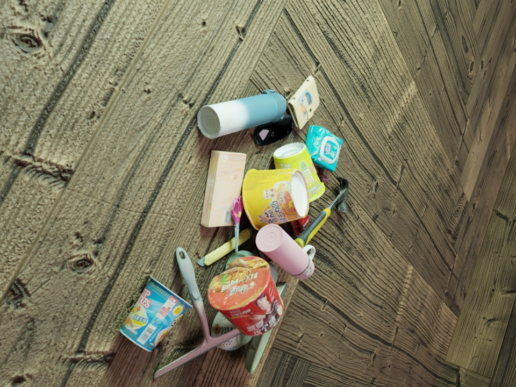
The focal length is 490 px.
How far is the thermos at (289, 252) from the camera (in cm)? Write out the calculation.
Edges: (256, 234), (314, 268)
Physical span across the line of sight: about 15.2 cm
Span in the image = sqrt((314 - 256)^2 + (268 - 234)^2) = 67 px
Depth = focal length * physical span / span in the image = 490 * 15.2 / 67 = 111.2 cm
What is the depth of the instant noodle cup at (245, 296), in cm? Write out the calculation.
Edges: (223, 271), (276, 324)
Physical span across the line of sight: about 15.2 cm
Span in the image = sqrt((276 - 223)^2 + (324 - 271)^2) = 75 px
Depth = focal length * physical span / span in the image = 490 * 15.2 / 75 = 99.3 cm
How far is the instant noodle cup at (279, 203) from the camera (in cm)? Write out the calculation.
Edges: (242, 199), (308, 199)
Physical span across the line of sight: about 14.6 cm
Span in the image = 308 - 242 = 66 px
Depth = focal length * physical span / span in the image = 490 * 14.6 / 66 = 108.4 cm
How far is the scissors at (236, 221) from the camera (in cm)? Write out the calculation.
Edges: (240, 195), (235, 251)
Physical span across the line of sight: about 12.0 cm
Span in the image = sqrt((240 - 235)^2 + (251 - 195)^2) = 56 px
Depth = focal length * physical span / span in the image = 490 * 12.0 / 56 = 105.0 cm
